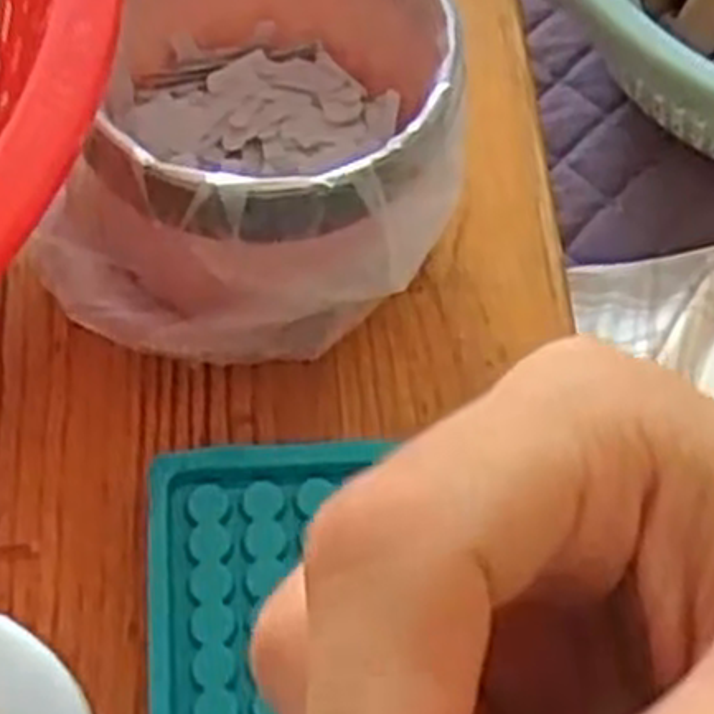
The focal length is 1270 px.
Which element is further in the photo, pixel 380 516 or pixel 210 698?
pixel 210 698

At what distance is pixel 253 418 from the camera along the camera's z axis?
391 millimetres

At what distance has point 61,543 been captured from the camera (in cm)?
36.7

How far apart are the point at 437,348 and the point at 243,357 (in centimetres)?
6.6

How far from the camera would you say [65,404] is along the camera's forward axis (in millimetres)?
387

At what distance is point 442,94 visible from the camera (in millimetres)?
351

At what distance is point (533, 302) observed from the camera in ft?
1.376

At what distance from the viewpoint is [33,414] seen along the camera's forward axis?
0.384 m

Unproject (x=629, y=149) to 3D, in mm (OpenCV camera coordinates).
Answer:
(120, -92, 562)

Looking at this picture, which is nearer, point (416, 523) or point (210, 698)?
point (416, 523)

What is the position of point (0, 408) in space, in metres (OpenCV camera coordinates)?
(-0.108, 0.015, 0.383)

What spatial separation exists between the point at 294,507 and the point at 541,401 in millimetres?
240

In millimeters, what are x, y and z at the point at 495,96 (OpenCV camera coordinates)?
(50, -94, 455)

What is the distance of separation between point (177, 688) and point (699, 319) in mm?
218

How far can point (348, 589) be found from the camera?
0.388 feet

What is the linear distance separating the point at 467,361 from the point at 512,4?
0.152m

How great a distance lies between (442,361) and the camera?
40.6cm

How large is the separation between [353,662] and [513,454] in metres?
0.027

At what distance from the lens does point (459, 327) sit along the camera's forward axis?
41.2 cm

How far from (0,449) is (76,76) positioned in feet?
0.425
